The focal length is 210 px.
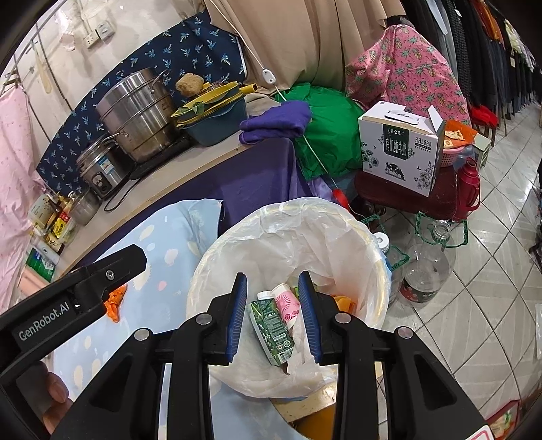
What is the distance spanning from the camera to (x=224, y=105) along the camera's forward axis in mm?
497

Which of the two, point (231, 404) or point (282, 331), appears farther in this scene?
point (282, 331)

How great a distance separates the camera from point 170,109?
0.603 metres

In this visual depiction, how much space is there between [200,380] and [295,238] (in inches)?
11.39

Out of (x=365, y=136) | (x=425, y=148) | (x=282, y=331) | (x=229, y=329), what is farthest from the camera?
(x=365, y=136)

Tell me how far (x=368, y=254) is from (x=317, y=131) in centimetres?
54.0

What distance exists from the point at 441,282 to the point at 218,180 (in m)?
0.896

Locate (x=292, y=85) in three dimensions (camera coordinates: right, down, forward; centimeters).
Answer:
(9.1, -63.3, 77.6)

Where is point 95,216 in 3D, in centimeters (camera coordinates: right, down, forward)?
(-80.1, -4.9, 69.9)

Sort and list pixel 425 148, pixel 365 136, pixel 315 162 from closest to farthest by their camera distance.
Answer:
pixel 425 148 → pixel 365 136 → pixel 315 162

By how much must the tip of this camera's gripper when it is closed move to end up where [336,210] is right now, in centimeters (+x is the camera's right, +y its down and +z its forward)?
(8.2, -5.8, 13.3)

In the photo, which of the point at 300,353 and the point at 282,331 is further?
the point at 282,331

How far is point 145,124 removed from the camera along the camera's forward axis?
552 millimetres

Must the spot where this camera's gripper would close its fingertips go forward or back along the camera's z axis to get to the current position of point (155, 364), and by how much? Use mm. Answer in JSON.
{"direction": "back", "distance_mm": 72}

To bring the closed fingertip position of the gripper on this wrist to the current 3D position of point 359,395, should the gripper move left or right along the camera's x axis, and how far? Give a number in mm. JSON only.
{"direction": "right", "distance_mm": 23}

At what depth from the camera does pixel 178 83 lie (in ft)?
1.937

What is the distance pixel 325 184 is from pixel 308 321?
0.740 meters

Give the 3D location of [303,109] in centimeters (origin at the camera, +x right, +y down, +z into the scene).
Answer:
(8.0, -30.9, 48.4)

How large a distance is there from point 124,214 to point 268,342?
0.556m

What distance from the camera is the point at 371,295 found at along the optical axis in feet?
0.625

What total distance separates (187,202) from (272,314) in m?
0.356

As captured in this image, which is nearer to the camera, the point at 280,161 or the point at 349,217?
the point at 349,217

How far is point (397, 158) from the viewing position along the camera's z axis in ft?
1.798

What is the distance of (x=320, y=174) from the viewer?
735mm

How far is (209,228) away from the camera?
525 millimetres

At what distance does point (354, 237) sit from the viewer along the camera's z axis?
0.244 meters

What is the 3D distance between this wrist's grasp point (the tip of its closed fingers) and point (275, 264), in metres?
0.239
